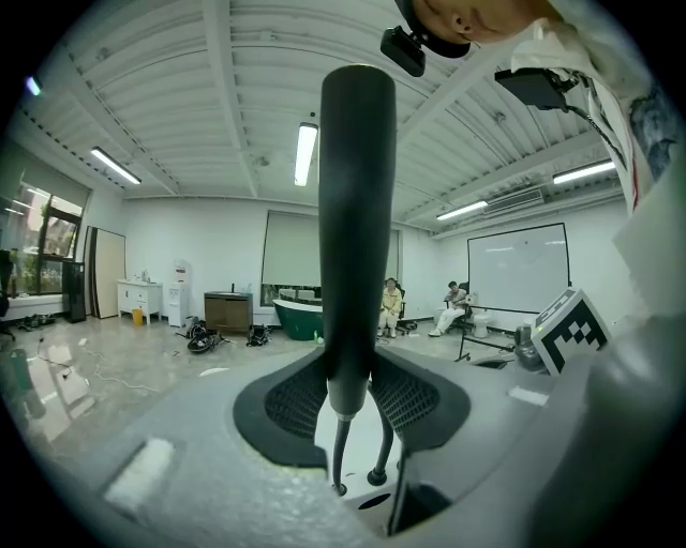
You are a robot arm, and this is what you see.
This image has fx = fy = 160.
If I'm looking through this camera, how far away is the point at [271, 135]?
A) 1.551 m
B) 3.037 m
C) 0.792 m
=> A)
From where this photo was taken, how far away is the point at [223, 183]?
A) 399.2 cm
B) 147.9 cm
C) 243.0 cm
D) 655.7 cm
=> C)
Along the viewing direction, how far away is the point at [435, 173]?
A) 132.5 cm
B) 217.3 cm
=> B)
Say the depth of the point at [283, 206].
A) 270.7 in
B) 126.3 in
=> B)
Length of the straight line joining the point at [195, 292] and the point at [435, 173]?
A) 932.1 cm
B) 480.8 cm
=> B)
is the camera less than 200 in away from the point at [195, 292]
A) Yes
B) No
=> A)
